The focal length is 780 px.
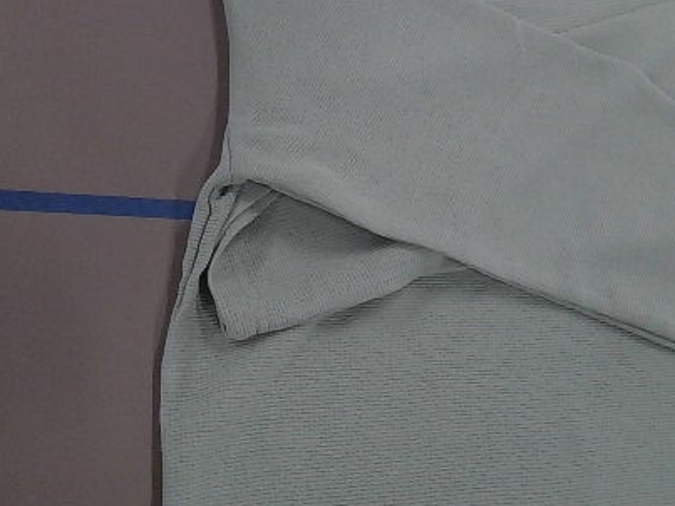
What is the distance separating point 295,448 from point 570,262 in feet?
0.59

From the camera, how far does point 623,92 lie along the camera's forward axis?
1.532 ft

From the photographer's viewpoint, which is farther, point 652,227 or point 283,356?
point 652,227

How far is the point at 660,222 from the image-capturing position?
444mm

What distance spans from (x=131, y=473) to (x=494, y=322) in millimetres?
194

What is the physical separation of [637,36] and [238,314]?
306mm

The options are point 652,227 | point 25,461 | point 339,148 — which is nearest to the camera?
point 25,461

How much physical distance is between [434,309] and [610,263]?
10.7 centimetres

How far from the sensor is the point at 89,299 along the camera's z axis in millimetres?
363

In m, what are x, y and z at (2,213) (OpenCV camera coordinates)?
(-0.156, -0.018, 0.366)

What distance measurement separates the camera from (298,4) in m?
0.44

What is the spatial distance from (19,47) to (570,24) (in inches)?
12.35

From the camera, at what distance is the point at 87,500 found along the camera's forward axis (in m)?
0.34

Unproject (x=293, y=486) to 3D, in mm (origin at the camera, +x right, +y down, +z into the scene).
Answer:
(-20, 108, 355)

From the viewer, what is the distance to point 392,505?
363 mm

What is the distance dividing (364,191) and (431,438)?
0.13 metres

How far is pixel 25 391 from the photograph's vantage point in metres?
0.34

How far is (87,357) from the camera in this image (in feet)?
1.16

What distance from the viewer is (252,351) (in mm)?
369

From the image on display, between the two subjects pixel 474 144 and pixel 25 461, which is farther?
pixel 474 144

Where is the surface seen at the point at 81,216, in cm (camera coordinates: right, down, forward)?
(-12.2, -1.7, 37.4)

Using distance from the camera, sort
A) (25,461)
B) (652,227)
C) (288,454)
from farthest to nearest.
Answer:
(652,227), (288,454), (25,461)
